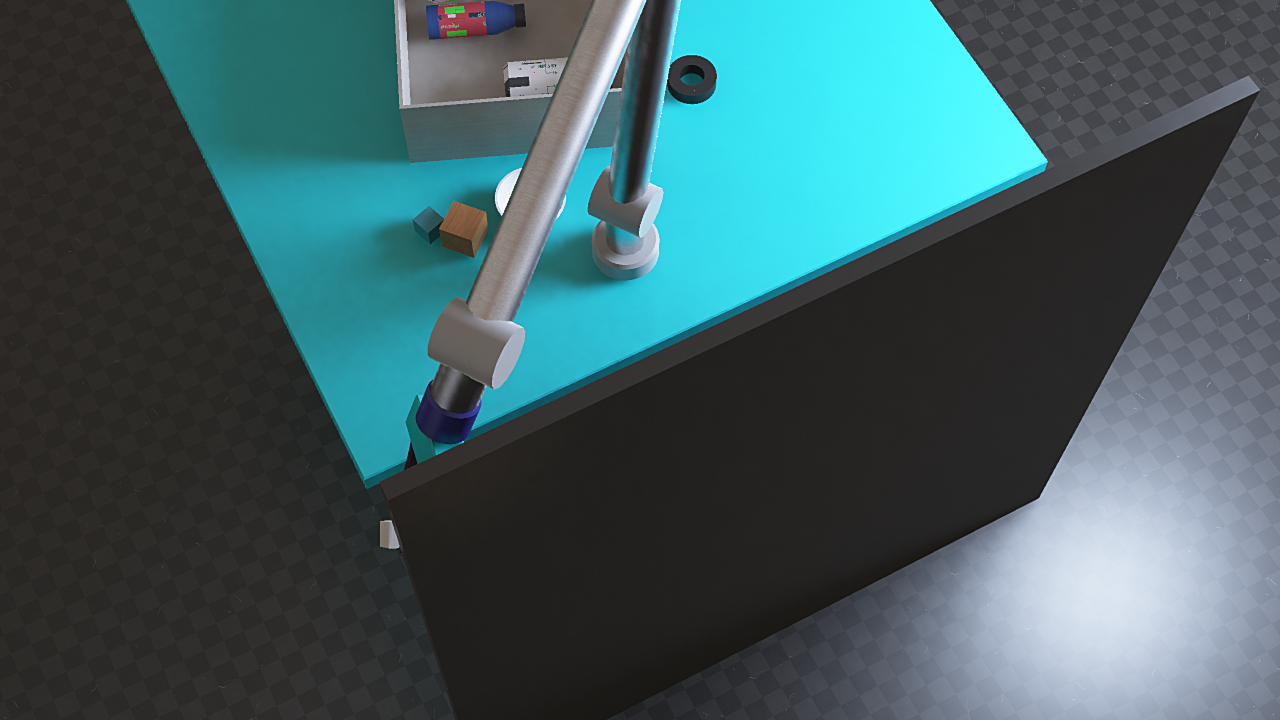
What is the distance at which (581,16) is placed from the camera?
237.0cm

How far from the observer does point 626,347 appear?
7.086 feet

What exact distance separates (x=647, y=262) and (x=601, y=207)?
0.12 meters

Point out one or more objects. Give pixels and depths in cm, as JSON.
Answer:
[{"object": "bottle", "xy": [473, 19], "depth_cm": 231.9}]

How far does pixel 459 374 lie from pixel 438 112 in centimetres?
61.4

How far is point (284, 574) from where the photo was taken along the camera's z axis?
8.995ft

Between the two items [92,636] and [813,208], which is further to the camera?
[92,636]

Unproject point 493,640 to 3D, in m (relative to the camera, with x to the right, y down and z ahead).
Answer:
(-0.169, 0.324, 2.092)

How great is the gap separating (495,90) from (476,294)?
73.0 cm

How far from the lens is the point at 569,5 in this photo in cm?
237.8

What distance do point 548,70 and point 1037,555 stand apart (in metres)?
1.10

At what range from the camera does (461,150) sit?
225.9 cm

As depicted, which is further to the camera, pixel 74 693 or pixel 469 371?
pixel 74 693

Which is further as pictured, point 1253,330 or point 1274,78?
point 1274,78

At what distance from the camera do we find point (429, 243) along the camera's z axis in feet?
7.29

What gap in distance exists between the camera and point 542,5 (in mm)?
2378

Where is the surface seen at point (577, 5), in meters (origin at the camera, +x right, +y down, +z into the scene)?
(-0.082, -0.465, 2.378)

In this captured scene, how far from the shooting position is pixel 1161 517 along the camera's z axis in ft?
9.16
